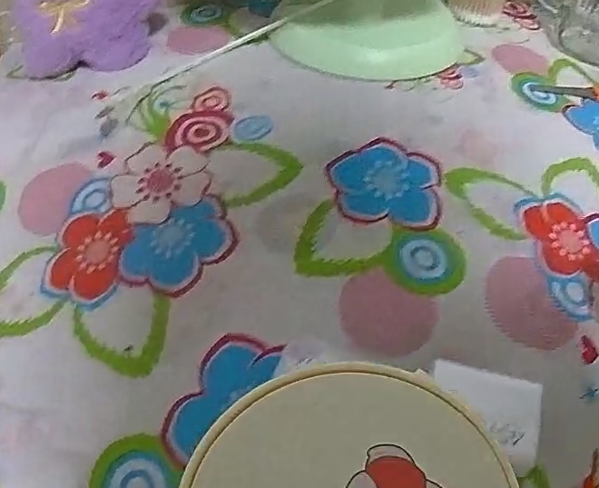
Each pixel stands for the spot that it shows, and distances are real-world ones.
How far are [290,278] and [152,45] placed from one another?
0.973 ft

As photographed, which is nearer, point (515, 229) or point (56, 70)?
point (515, 229)

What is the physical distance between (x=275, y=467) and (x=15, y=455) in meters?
0.216

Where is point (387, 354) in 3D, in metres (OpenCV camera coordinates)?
(0.047, 0.058, 0.287)

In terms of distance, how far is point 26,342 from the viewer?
295 mm

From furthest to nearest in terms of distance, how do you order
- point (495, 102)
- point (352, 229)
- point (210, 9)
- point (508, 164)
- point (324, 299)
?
point (210, 9) > point (495, 102) > point (508, 164) > point (352, 229) > point (324, 299)

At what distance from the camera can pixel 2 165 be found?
0.391 meters

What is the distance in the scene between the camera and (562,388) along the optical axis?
27.3 centimetres

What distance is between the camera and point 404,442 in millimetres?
108

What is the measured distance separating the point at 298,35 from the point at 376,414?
0.407 m

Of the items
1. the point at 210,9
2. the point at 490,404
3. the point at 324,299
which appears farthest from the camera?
the point at 210,9

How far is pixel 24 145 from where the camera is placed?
0.404 m

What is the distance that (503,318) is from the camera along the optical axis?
30.1cm

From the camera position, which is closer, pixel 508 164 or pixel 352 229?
pixel 352 229

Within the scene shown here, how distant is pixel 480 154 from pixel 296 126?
0.437 feet

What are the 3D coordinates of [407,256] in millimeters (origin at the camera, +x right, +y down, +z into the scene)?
(64, 7, 328)

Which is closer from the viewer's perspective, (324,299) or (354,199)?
(324,299)

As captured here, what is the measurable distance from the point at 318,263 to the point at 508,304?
4.48 inches

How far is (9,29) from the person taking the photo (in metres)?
0.503

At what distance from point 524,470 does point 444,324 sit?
0.096m

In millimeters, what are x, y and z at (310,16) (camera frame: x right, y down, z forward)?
(7, -202, 464)

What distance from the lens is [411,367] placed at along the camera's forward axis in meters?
0.282

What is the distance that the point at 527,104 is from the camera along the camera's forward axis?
0.431m
